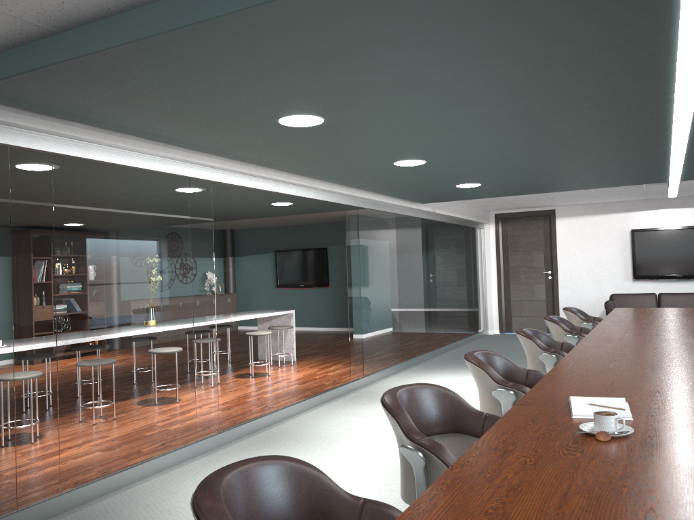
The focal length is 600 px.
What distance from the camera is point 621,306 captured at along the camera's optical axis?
902 centimetres

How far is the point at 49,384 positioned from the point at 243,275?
10.3m

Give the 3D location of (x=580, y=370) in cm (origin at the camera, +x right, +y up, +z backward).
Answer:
(108, -51, -279)

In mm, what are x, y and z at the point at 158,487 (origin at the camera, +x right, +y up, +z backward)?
(-1080, -1305, -3439)

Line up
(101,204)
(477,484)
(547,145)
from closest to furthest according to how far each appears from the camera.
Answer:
(477,484), (101,204), (547,145)

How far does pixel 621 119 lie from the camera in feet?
11.5

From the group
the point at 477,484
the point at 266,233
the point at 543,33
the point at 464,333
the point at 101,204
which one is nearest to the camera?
the point at 477,484

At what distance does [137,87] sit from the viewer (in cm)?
262

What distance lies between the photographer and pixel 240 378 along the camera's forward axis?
22.9 feet

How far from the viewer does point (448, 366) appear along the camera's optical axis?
7.33 m

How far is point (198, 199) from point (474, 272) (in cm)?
673

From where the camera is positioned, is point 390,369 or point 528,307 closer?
point 390,369

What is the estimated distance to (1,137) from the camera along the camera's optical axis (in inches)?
114

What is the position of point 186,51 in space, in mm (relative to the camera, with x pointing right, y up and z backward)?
(-590, 770, -2213)

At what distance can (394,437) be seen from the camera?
432cm

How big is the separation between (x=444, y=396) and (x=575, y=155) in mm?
3000

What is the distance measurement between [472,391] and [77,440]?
3740 mm

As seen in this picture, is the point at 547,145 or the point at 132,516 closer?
the point at 132,516

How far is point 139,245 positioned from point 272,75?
1639 millimetres

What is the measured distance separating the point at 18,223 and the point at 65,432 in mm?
1113

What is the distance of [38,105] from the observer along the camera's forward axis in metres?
2.83

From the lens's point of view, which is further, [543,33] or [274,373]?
[274,373]

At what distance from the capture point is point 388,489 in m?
3.29
